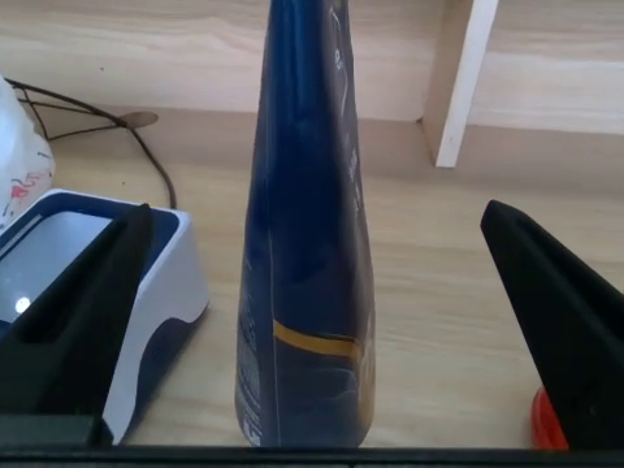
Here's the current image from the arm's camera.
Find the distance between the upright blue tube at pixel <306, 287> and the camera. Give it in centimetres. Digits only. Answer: 10.1
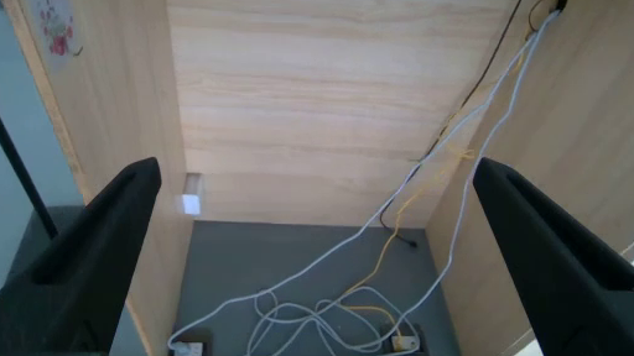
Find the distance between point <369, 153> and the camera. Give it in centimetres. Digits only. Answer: 109.1
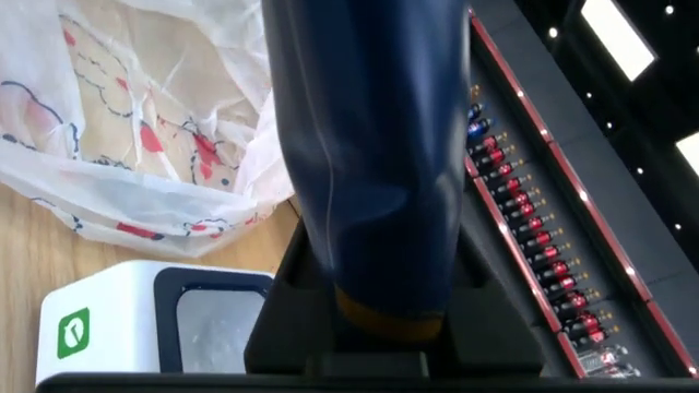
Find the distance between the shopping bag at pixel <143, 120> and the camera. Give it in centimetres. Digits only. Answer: 30.3
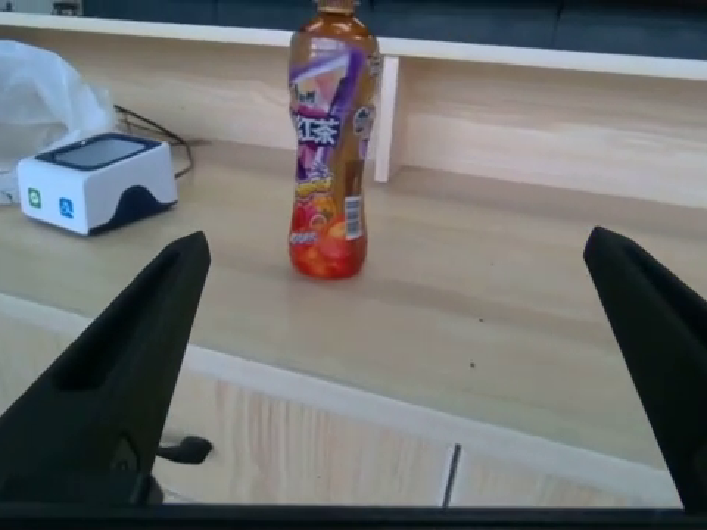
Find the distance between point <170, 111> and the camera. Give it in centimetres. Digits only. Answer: 83.8
